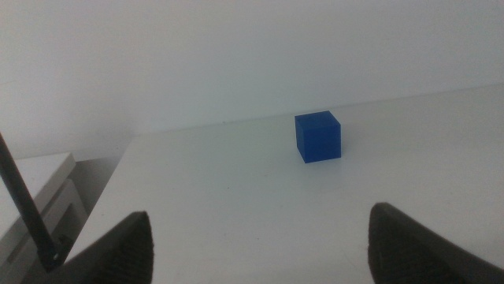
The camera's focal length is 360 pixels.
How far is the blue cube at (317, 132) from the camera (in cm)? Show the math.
Actual size ~ 6.7 cm
Opposite edges: (315, 113), (322, 160)
Size in pixels = sqrt((322 - 315)**2 + (160 - 113)**2) = 48 px
Distance = focal length * actual size / size in pixels = 360 * 6.7 / 48 = 50.2 cm
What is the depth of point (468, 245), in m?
0.326
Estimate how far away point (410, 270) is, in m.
0.092
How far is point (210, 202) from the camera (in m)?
0.446
